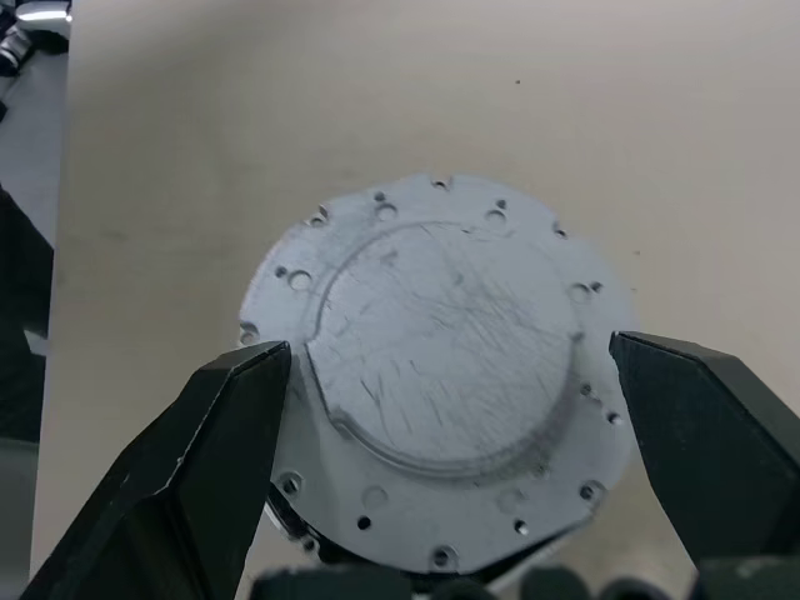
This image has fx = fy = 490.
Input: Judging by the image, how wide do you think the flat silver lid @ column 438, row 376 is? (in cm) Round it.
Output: 7cm
